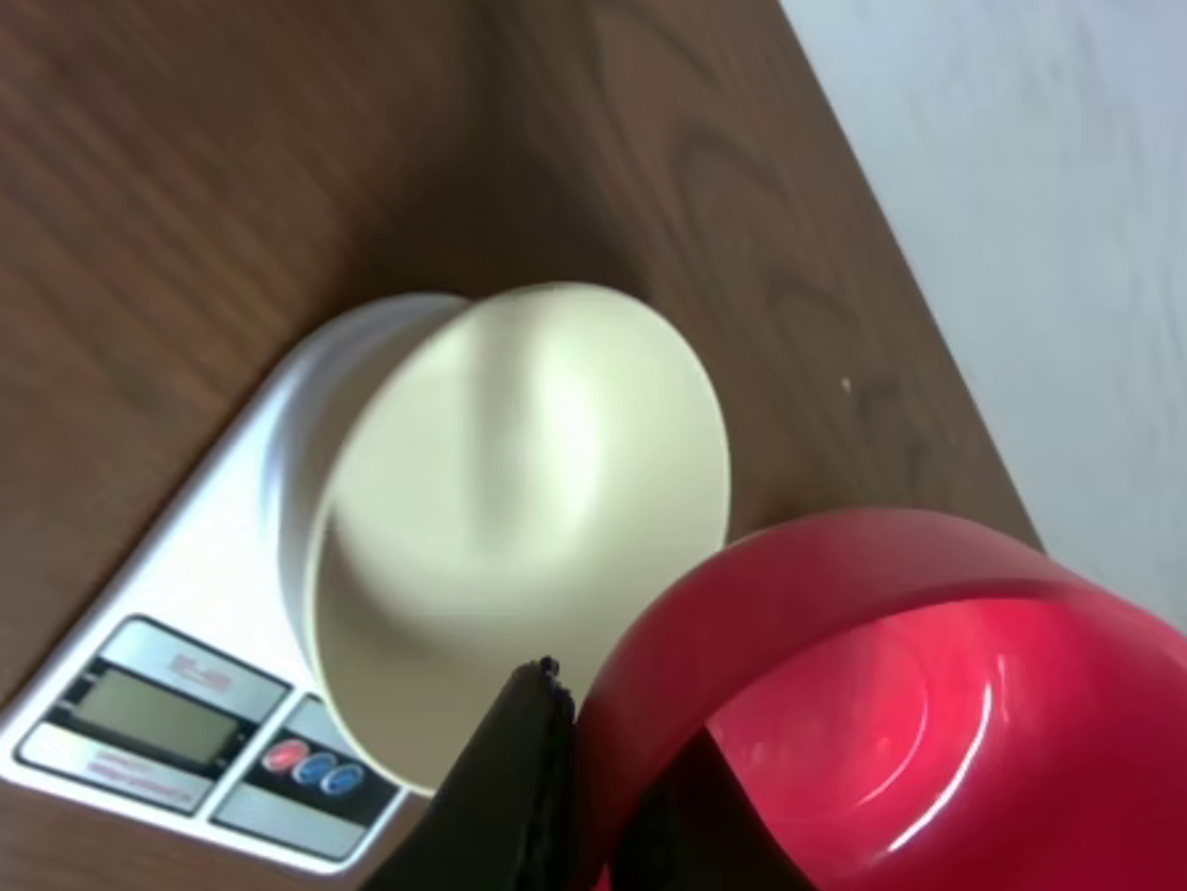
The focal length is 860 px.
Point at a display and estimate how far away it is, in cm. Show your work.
Position in the image: (128, 704)
Edges: (91, 691), (220, 746)
Span in pixels = √((220 - 91)² + (746 - 691)²) = 140 px
Physical span ≈ 4.8 cm
Distance from the camera = focal length × physical span / span in pixels = 860 × 4.8 / 140 = 29.5 cm
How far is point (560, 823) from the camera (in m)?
0.073
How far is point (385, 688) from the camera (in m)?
0.294
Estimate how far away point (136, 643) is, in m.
0.273
